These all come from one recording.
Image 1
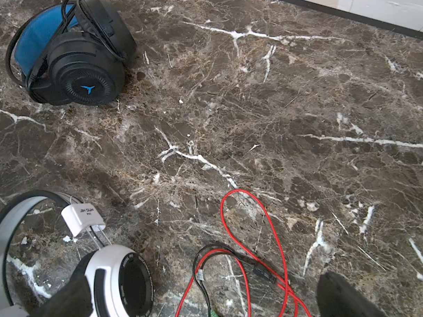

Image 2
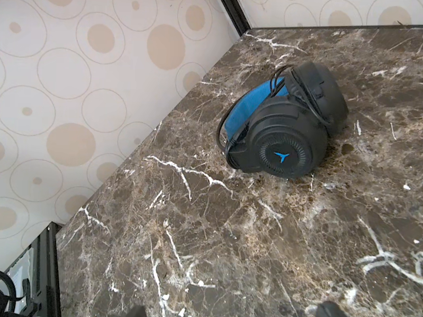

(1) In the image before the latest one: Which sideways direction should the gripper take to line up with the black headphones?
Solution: left
